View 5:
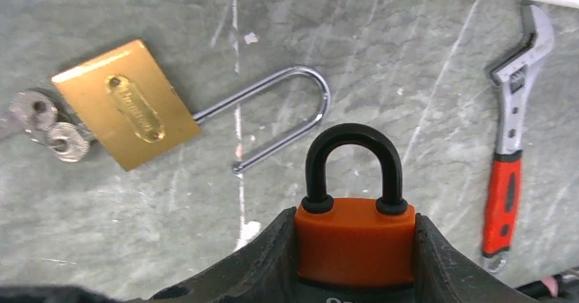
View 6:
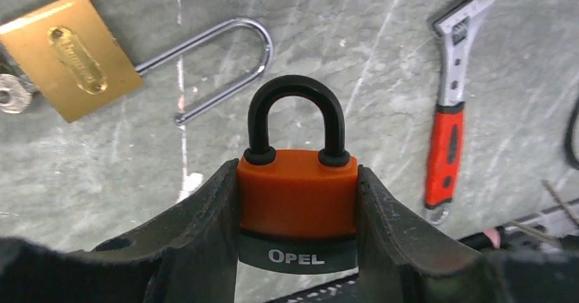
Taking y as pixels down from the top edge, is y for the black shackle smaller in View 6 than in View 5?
yes
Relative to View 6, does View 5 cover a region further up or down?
up
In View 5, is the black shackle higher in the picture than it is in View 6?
no
